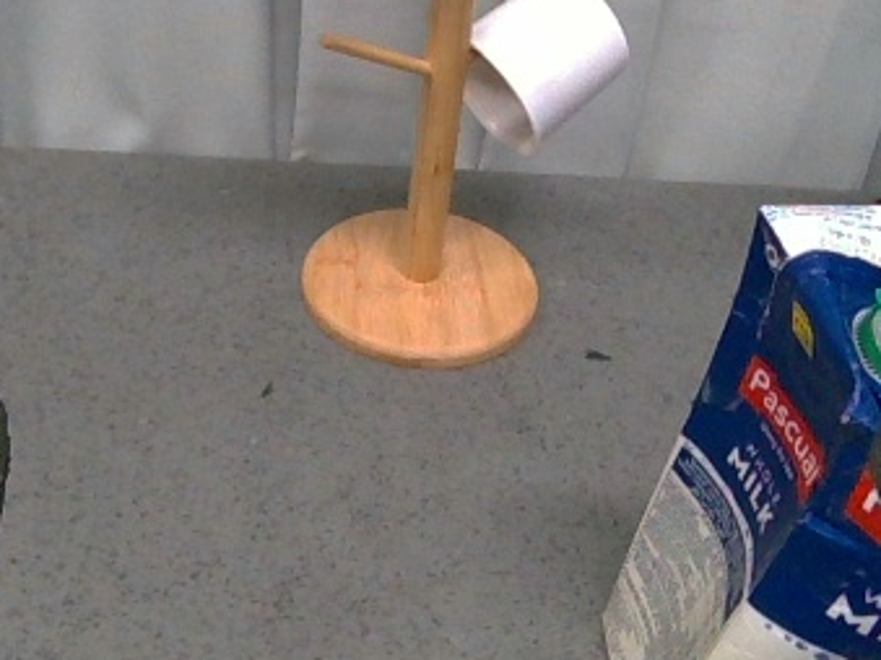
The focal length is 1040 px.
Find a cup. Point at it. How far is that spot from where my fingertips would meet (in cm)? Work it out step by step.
Where the fingertips would meet: at (441, 420), depth: about 10.2 cm
Cup: at (549, 48), depth: about 49.5 cm
Forward = object depth - fingertip depth = 49.5 - 10.2 = 39.3 cm
Right of the fingertips: about 9.1 cm
Down from the fingertips: about -10.6 cm
Distance = sqrt(forward^2 + right^2 + down^2) = sqrt(39.3^2 + 9.1^2 + (-10.6)^2) = 41.7 cm
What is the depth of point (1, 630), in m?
0.390
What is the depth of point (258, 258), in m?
0.598
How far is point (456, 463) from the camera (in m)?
0.475
